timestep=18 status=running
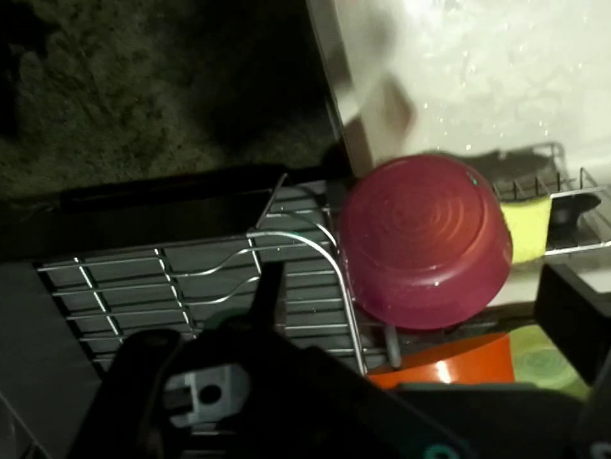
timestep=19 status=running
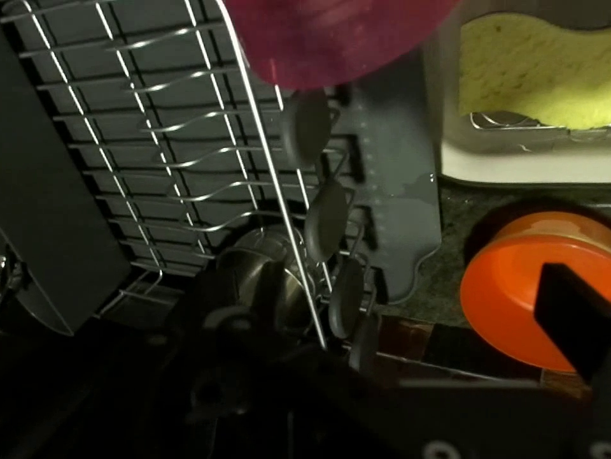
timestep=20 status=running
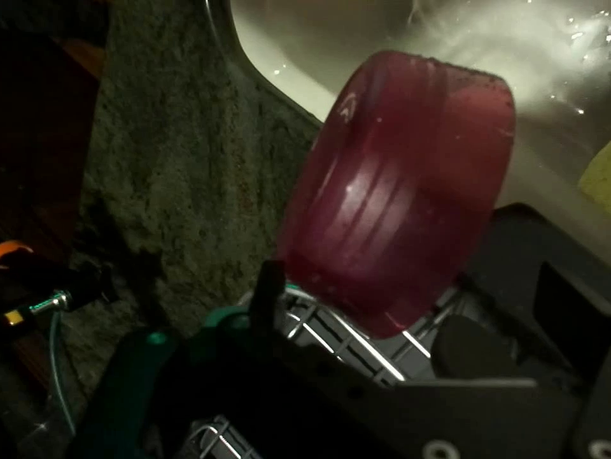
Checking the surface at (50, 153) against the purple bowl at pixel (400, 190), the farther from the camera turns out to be the surface at (50, 153).
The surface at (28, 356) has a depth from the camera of 37.8 inches.
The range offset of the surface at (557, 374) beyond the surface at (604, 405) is 7.0 inches.
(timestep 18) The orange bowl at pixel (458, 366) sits 13.5 inches from the camera.
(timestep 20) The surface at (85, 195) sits 20.2 inches from the camera.
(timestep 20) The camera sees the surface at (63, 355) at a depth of 26.2 inches.
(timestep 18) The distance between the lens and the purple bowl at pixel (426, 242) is 10.6 inches.
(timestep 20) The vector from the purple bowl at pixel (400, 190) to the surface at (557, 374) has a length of 7.3 inches.
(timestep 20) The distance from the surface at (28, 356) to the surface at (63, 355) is 14.8 inches.
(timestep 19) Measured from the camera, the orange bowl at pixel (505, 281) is 14.4 inches away.
